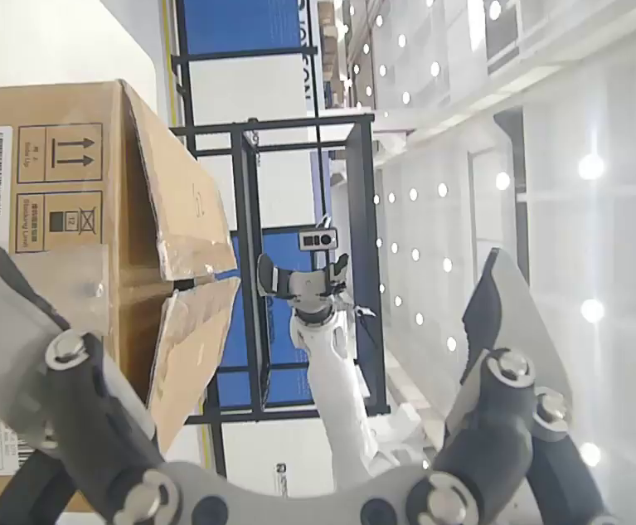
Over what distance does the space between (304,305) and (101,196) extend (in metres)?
0.434

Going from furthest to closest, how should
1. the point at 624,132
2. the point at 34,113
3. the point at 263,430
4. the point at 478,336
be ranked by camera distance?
the point at 624,132 > the point at 263,430 > the point at 34,113 > the point at 478,336

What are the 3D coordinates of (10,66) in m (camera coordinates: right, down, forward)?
(-0.284, -0.180, 0.330)

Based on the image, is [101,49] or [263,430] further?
[263,430]

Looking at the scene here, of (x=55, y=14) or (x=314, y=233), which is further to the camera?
(x=314, y=233)

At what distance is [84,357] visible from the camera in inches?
3.06

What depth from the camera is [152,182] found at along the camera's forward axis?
8.65 inches

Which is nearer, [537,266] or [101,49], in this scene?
[101,49]

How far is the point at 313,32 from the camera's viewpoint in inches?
120.13

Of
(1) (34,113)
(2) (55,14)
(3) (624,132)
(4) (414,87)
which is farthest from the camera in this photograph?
(4) (414,87)

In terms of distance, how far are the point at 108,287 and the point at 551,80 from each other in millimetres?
5519

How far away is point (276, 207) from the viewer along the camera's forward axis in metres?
3.162

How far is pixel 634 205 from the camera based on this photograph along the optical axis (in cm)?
399.2

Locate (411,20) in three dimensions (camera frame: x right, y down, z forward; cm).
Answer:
(135.0, -345.8, 547.2)

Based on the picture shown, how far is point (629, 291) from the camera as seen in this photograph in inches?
163.67

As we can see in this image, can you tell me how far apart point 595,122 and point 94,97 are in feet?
17.046

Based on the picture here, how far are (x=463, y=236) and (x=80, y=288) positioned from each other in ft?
19.637

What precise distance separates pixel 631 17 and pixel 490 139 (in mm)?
1862

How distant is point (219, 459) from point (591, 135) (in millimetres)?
4790

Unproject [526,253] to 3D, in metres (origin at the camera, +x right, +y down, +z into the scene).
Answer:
(2.612, -0.115, 5.054)

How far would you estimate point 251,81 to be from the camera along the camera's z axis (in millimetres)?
3052

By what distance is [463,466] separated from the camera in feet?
0.216

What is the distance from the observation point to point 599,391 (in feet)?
14.877
